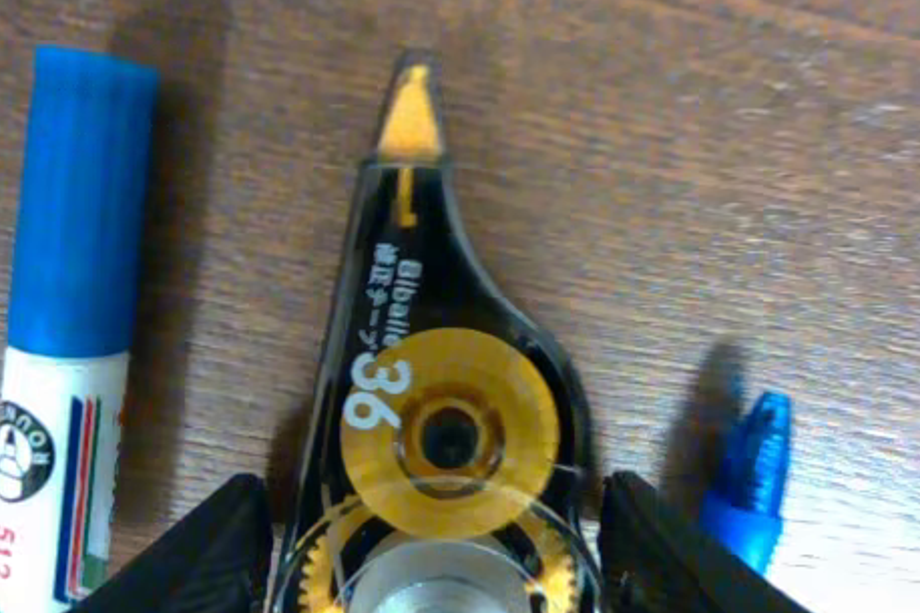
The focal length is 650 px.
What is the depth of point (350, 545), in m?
0.08
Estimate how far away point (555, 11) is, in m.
0.10
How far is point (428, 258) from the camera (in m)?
0.09
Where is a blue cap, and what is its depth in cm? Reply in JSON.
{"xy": [73, 296], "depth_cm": 8.3}
